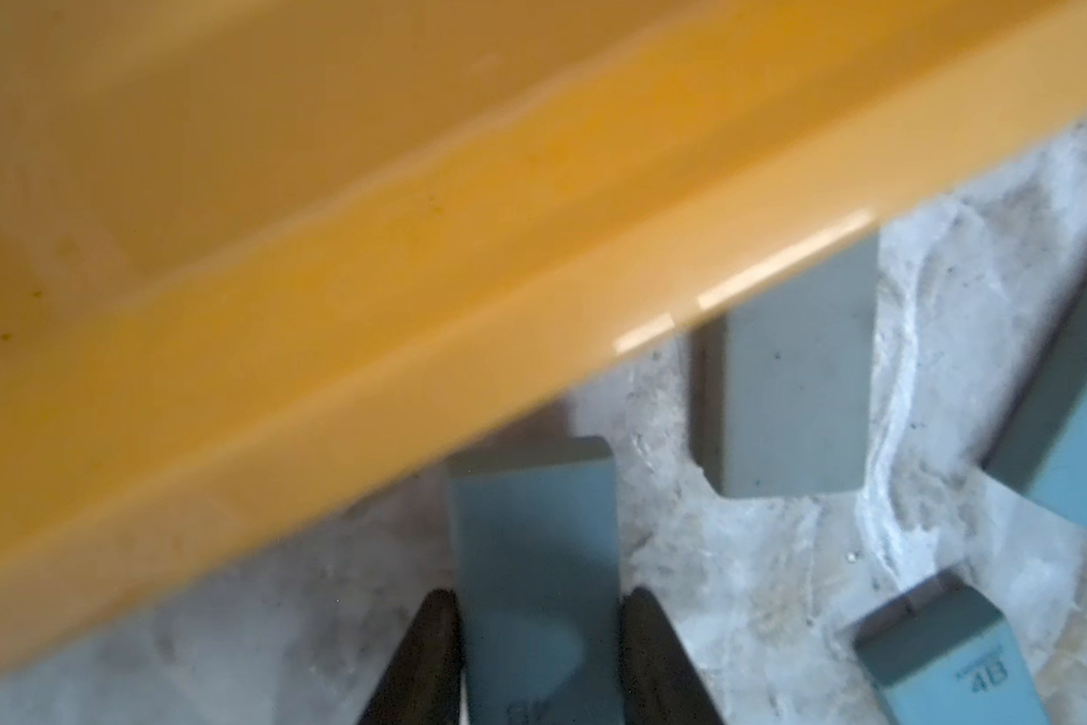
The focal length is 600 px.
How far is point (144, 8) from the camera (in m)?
0.082
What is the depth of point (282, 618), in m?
0.102
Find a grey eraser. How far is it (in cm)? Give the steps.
Position in the image: (789, 348)
Edges: (698, 363), (871, 367)
Size in pixels = sqrt((871 - 698)^2 + (367 - 363)^2) = 173 px
True size ≈ 2.6 cm
Distance = focal length * true size / size in pixels = 600 * 2.6 / 173 = 9.0 cm
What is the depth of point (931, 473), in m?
0.108
